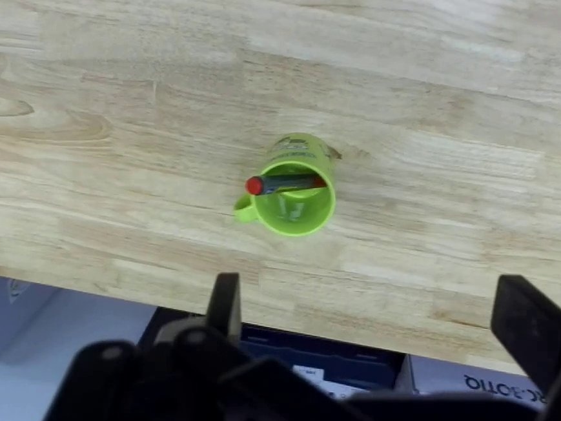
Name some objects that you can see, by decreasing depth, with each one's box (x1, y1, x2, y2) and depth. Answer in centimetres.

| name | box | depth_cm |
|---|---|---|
| green mug | [234, 133, 336, 236] | 53.5 |
| marker with red cap | [245, 174, 327, 196] | 45.3 |

